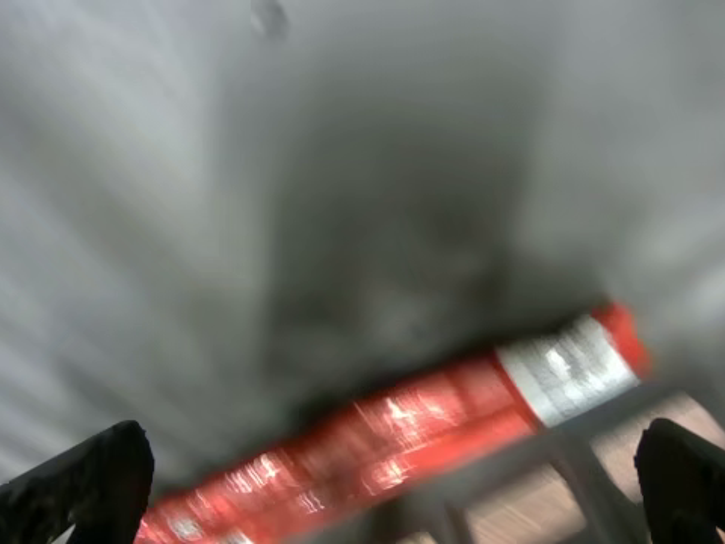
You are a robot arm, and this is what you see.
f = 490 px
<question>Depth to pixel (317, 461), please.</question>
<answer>17.2 cm.</answer>
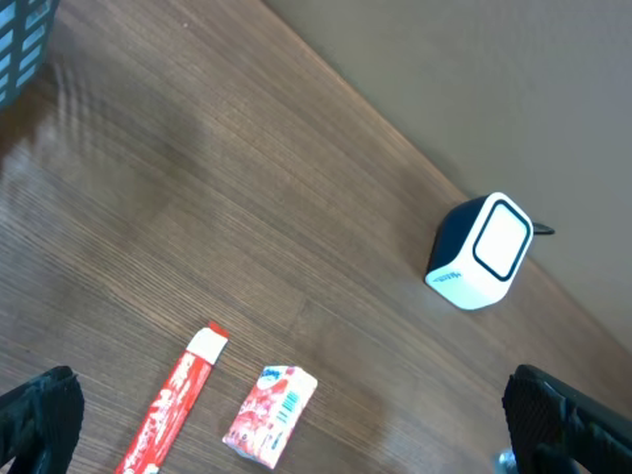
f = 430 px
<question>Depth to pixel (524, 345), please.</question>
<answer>61.4 cm.</answer>
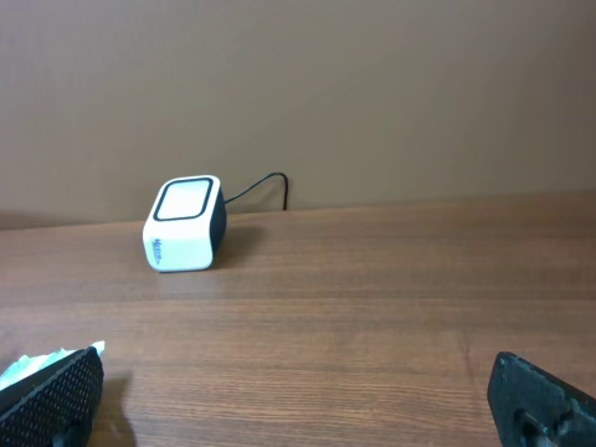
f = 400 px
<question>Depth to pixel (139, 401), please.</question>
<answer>33.1 cm.</answer>
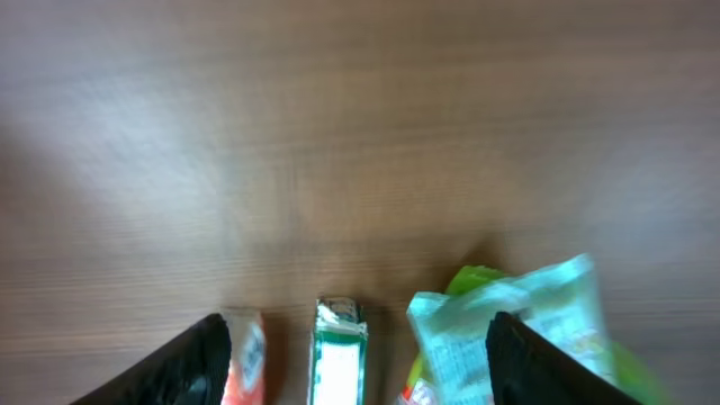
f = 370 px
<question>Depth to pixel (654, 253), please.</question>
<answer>18.9 cm.</answer>
